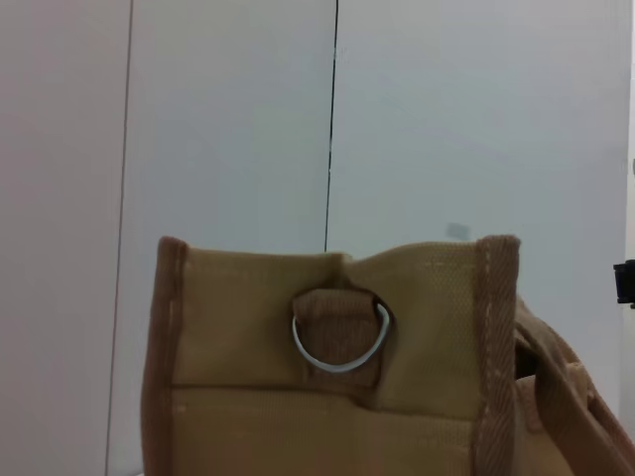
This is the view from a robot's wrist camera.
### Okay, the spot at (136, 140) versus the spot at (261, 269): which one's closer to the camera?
the spot at (261, 269)

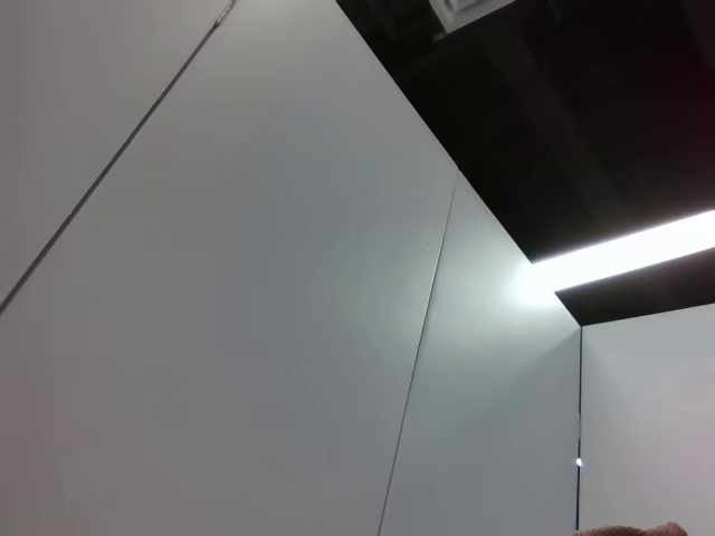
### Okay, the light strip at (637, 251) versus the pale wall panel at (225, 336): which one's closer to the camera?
the pale wall panel

